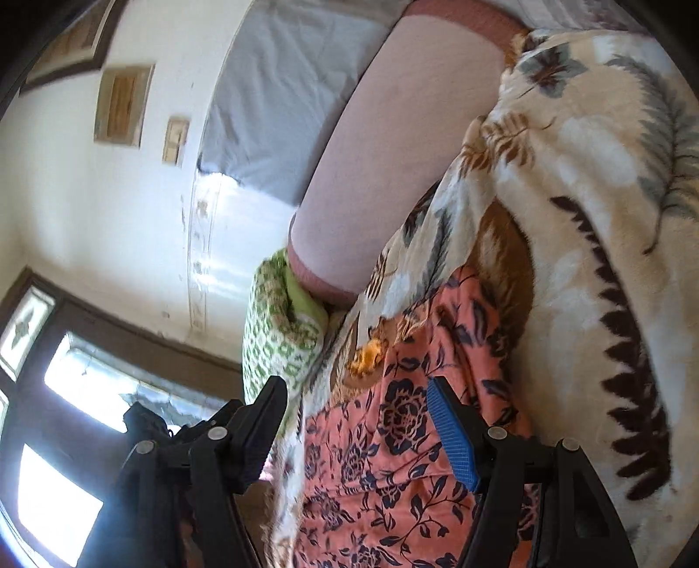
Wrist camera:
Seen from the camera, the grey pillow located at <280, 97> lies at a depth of 0.448 m.
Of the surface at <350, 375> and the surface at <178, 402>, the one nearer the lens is the surface at <350, 375>.
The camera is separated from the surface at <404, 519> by 0.204 m.
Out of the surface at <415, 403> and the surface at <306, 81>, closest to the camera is the surface at <415, 403>.
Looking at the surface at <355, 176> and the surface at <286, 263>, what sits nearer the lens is the surface at <355, 176>.
